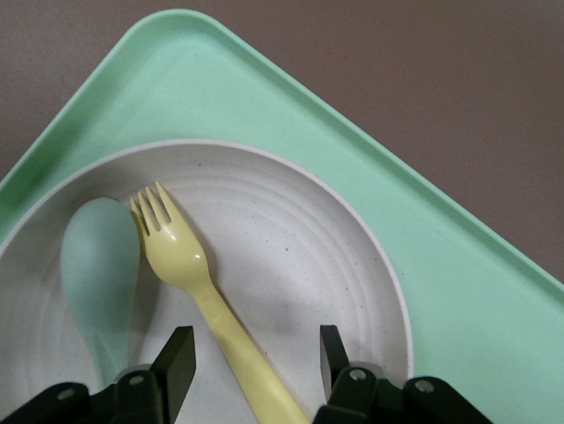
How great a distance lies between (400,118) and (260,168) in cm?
8.8

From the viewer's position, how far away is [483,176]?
20.0 centimetres

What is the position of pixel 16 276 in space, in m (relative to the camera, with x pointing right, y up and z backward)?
(-0.123, -0.030, -0.164)

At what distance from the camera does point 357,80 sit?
201mm

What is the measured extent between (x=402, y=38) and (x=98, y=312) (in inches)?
8.42

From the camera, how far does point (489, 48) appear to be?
0.206 metres

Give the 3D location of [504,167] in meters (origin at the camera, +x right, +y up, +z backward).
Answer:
(0.125, 0.025, -0.201)

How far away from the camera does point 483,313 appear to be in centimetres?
19.1

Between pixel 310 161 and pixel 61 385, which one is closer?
pixel 61 385

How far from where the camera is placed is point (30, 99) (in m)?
0.193

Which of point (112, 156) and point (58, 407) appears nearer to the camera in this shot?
point (58, 407)

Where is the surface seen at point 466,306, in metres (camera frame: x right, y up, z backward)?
(0.099, -0.051, -0.191)

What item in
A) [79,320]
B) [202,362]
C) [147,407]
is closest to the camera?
[147,407]

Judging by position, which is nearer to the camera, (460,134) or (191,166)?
(191,166)

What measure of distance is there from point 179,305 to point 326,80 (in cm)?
14.5

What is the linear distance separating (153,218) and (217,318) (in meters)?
0.057

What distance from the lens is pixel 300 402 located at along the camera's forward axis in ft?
0.597

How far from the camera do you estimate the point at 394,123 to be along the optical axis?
20.0 cm

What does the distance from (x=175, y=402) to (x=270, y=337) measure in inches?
2.52

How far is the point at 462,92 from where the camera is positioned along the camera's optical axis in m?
0.203

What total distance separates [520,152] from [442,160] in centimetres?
4.6

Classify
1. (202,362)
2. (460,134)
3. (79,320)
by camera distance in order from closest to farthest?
1. (79,320)
2. (202,362)
3. (460,134)

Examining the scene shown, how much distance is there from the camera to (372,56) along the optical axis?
203 mm
